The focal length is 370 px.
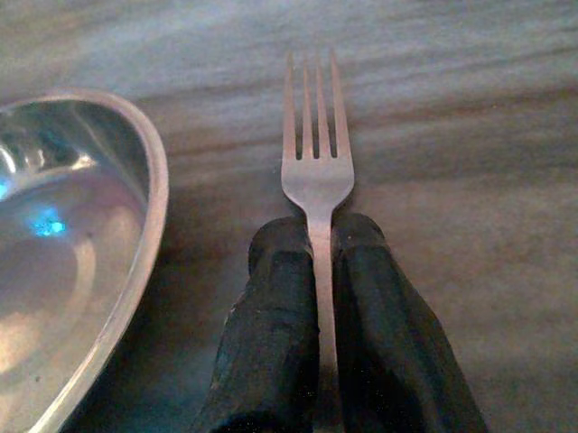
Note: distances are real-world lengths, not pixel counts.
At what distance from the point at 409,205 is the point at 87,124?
11.0 centimetres

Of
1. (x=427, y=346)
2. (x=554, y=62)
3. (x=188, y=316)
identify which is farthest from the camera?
(x=554, y=62)

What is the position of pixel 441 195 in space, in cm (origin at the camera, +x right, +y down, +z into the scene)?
(4.3, -0.4, 10.1)

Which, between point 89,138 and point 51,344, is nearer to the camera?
point 51,344

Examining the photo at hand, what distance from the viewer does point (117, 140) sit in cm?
12.3

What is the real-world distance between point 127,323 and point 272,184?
59 mm

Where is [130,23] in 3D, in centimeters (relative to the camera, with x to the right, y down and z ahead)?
(-8.9, -10.5, 20.5)

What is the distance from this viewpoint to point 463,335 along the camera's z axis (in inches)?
3.13

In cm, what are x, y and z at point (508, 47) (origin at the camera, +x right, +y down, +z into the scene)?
(7.7, -5.7, 12.7)

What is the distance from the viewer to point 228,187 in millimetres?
119

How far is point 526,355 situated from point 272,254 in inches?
2.28

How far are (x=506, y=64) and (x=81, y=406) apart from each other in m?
0.15

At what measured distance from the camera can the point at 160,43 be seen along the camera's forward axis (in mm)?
184

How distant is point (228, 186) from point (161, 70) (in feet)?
0.28

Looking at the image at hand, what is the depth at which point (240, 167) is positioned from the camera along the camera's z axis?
122mm

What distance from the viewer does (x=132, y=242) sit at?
0.384ft

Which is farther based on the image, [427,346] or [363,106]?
[363,106]

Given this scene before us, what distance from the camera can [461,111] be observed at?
0.12m

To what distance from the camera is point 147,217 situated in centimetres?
8.9

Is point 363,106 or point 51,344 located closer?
point 51,344

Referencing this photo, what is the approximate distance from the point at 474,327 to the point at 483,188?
0.130 ft

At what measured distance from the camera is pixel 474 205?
0.10 metres

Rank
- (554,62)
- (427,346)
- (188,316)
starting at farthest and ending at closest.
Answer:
(554,62) → (188,316) → (427,346)
